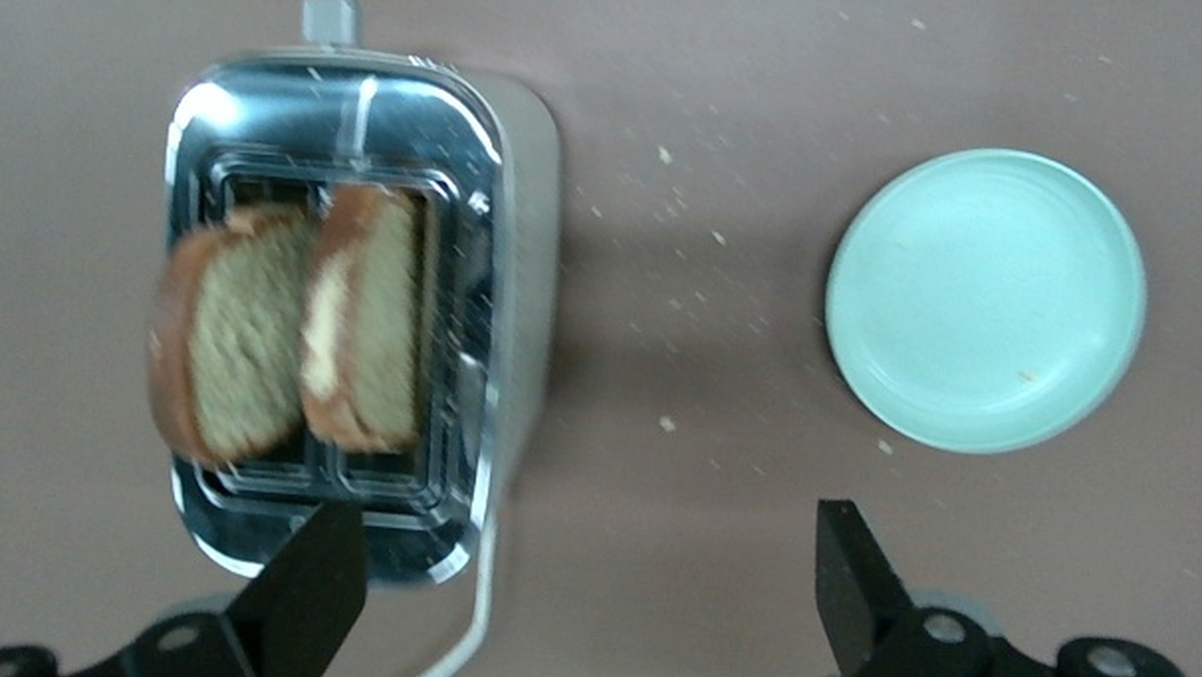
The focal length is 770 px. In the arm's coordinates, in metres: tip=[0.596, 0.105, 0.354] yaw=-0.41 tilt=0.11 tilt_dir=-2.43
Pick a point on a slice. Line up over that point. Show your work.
Slice: pixel (231, 290)
Where the gripper would land: (650, 219)
Offset right in the image ≈ -0.165 m
Offset up in the image ≈ 0.010 m, after correcting for the viewing angle (in raw pixels, the point is below the landing spot)
Image right, in the arm's axes = (cos(yaw), sin(yaw)) = (cos(-0.41), sin(-0.41)) = (0.917, -0.399)
Image up, in the arm's axes = (-sin(yaw), cos(yaw)) = (0.399, 0.917)
Move = offset right × image right + offset up × image up = -0.165 × (0.917, -0.399) + 0.010 × (0.399, 0.917) = (-0.147, 0.075) m
Target = tip + move = (0.596, 0.105) + (-0.147, 0.075) = (0.449, 0.180) m
Distance to move = √((-0.147)² + 0.075²) = 0.165 m
Lined up before moving (within 0.02 m)? 0.165 ≥ 0.02, so no
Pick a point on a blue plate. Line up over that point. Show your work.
Blue plate: pixel (984, 314)
Where the gripper would land: (650, 219)
Offset right in the image ≈ 0.220 m
Offset up in the image ≈ -0.066 m
Image right, in the arm's axes = (cos(yaw), sin(yaw)) = (cos(-0.41), sin(-0.41)) = (0.917, -0.399)
Image up, in the arm's axes = (-sin(yaw), cos(yaw)) = (0.399, 0.917)
Move = offset right × image right + offset up × image up = 0.220 × (0.917, -0.399) + (-0.066) × (0.399, 0.917) = (0.175, -0.148) m
Target = tip + move = (0.596, 0.105) + (0.175, -0.148) = (0.771, -0.043) m
Distance to move = √(0.175² + (-0.148)²) = 0.229 m
Lined up before moving (within 0.02 m)? 0.229 ≥ 0.02, so no
